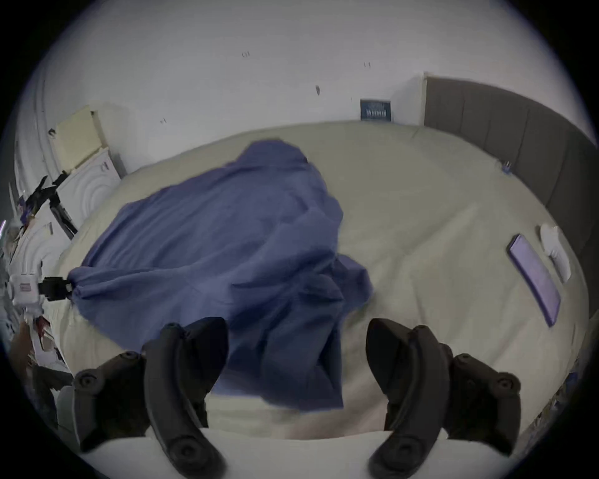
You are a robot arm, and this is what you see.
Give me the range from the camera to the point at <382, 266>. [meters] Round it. 0.16 m
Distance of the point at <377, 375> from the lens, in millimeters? 83 mm
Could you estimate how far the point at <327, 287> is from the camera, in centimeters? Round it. 17 cm
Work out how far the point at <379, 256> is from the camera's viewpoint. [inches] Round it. 7 in
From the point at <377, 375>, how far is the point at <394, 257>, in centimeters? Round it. 12 cm
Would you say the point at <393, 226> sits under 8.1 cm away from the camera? no
